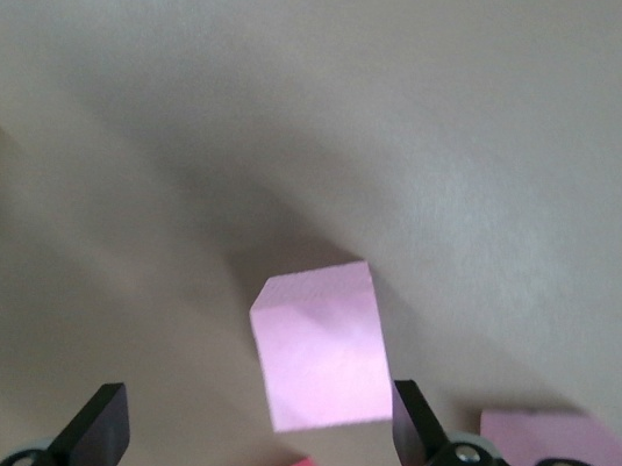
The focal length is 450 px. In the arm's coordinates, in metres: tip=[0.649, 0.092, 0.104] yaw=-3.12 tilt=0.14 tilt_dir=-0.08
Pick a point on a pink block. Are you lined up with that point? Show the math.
Pink block: pixel (317, 344)
Spot straight below the gripper: (282, 339)
Offset right in the image ≈ 0.017 m
Offset up in the image ≈ -0.001 m
Image right, in the arm's axes = (cos(yaw), sin(yaw)) = (cos(-3.12), sin(-3.12)) = (-1.000, -0.022)
Image up, in the arm's axes = (-sin(yaw), cos(yaw)) = (0.022, -1.000)
Move = offset right × image right + offset up × image up = 0.017 × (-1.000, -0.022) + (-0.001) × (0.022, -1.000) = (-0.017, 0.001) m
Goal = tip + move = (0.649, 0.092) + (-0.017, 0.001) = (0.632, 0.093) m
Length of the move = √((-0.017)² + 0.001²) = 0.017 m
Lined up (within 0.02 m)? 0.017 < 0.02, so yes
